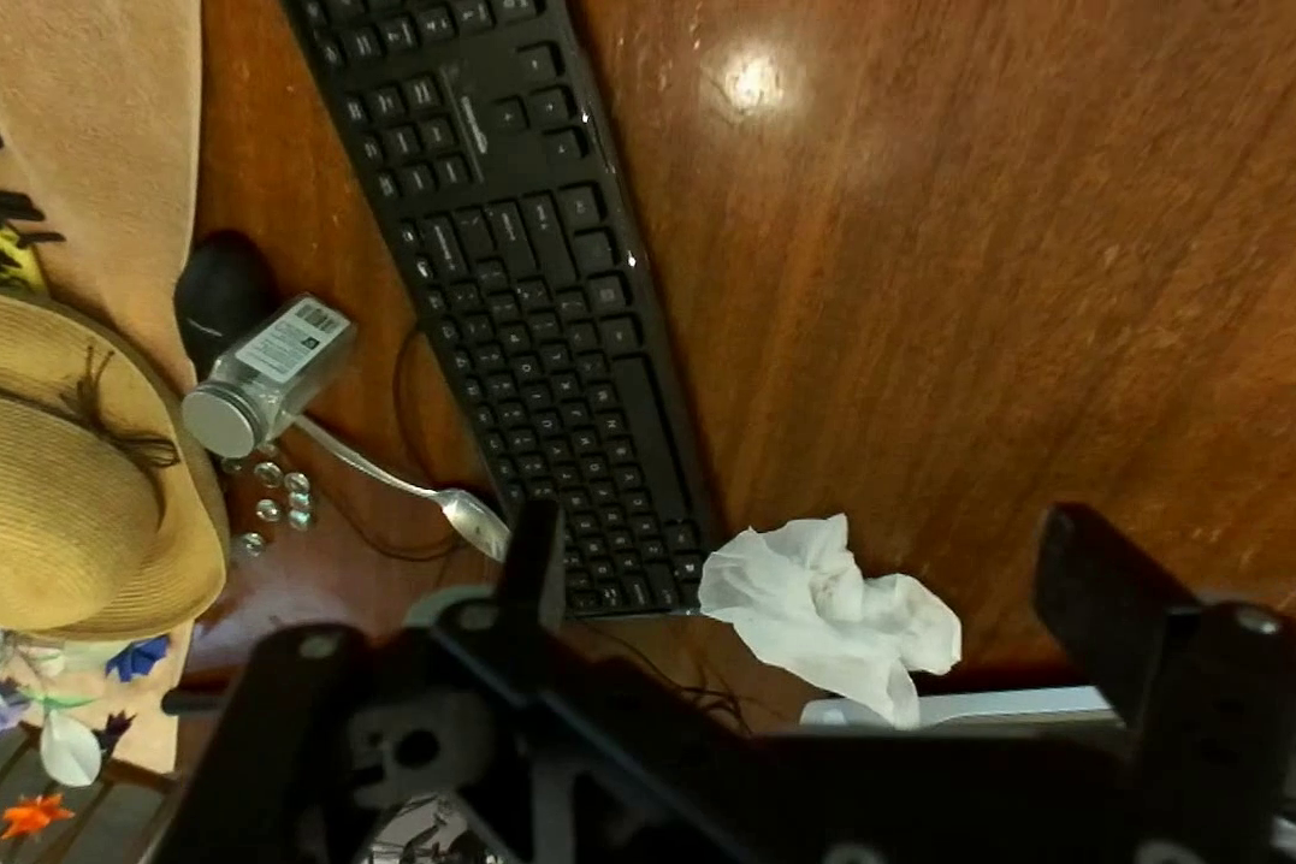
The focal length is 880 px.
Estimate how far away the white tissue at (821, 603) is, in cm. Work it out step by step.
Actual size ≈ 13.2 cm
Endpoints: (739, 534), (910, 678)
Size in the image = √((910 - 739)² + (678 - 534)²) = 224 px
Depth = focal length · actual size / size in the image = 880 · 13.2 / 224 = 51.9 cm
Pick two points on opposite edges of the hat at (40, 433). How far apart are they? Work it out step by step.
Actual size ≈ 23.8 cm
Endpoints: (40, 297), (40, 635)
Size in the image = 635 - 297 = 338 px
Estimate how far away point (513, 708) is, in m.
0.098
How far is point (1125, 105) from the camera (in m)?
0.352
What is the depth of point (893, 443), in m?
0.474
